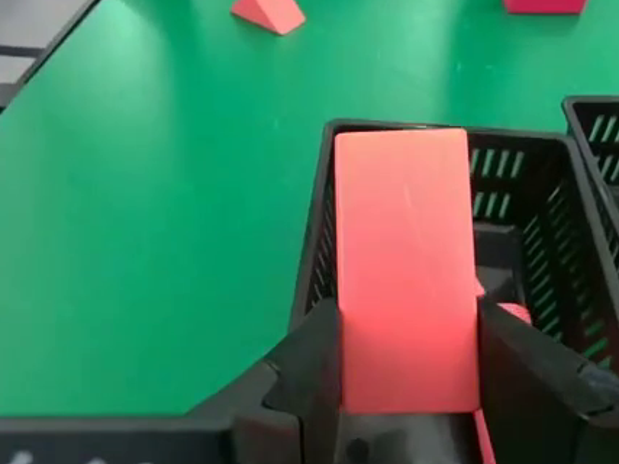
In this picture, how far from the camera is the spot at (312,347)?
Options: 5.2 centimeters | 3.5 centimeters | 7.8 centimeters
7.8 centimeters
What's farther from the viewpoint: the spot at (505,270) or the spot at (351,431)?
Options: the spot at (351,431) | the spot at (505,270)
the spot at (505,270)
Which one is deeper in the image, the spot at (61,147) or the spot at (235,302)?
Options: the spot at (61,147) | the spot at (235,302)
the spot at (61,147)
Please report the distance between the lens and the spot at (157,361).
Options: 20.5 centimeters | 12.6 centimeters | 33.3 centimeters
20.5 centimeters
Camera distance of the spot at (310,45)?
Options: 58.8 centimeters | 35.6 centimeters
35.6 centimeters
